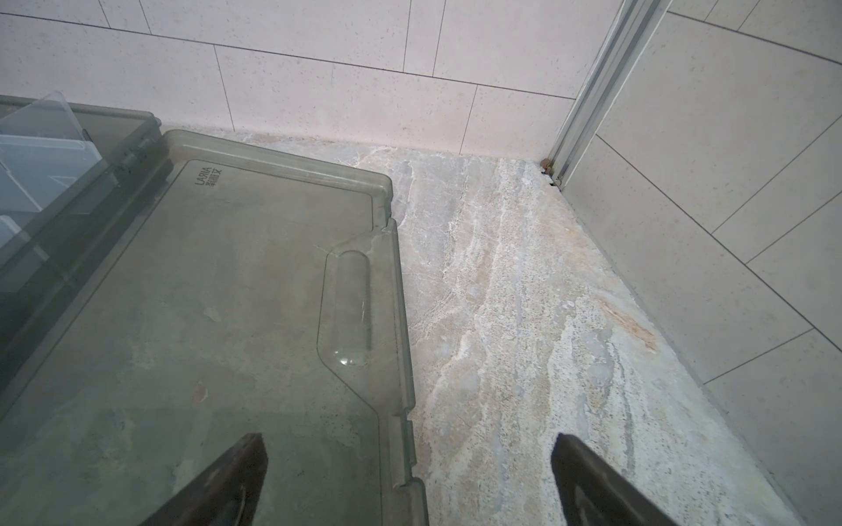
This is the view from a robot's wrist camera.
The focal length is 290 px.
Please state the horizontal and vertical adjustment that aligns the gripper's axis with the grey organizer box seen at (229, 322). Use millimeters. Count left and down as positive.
[115, 23]
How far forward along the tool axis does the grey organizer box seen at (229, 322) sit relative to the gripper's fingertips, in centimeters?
10.2
